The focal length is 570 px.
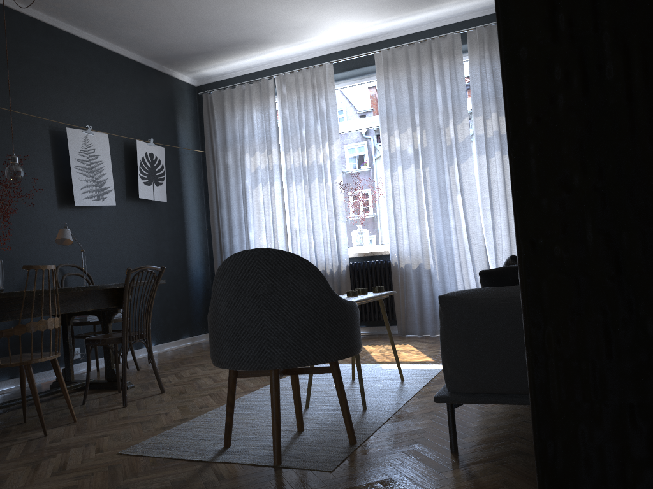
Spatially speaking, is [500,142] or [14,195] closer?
[14,195]

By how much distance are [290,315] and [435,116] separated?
3.67 metres

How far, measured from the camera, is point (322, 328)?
7.05ft

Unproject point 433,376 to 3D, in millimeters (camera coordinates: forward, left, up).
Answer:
(3439, -654, -750)

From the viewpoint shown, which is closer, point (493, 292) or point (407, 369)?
point (493, 292)

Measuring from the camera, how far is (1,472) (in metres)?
2.28

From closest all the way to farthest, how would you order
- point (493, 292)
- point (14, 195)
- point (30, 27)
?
point (493, 292) < point (14, 195) < point (30, 27)

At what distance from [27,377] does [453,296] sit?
213 cm

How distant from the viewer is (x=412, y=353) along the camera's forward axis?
437cm

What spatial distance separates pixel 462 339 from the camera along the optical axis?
199 centimetres

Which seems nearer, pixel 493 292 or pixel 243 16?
pixel 493 292

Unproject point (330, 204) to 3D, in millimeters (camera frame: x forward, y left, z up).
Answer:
(5693, -35, 499)

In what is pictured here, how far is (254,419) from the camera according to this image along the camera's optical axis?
9.10ft

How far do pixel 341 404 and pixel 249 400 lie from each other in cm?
106

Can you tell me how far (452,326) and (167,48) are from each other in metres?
4.69

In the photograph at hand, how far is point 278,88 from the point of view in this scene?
5963 mm

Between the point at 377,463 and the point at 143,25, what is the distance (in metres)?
4.48

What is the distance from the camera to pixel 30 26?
4589 millimetres

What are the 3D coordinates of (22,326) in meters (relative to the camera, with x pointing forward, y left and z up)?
(2.77, 1.49, -0.36)

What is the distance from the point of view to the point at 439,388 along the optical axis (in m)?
3.14

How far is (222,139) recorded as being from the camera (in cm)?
624

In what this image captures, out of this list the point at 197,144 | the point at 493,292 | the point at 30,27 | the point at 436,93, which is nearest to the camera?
the point at 493,292

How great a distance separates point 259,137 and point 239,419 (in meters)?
3.88
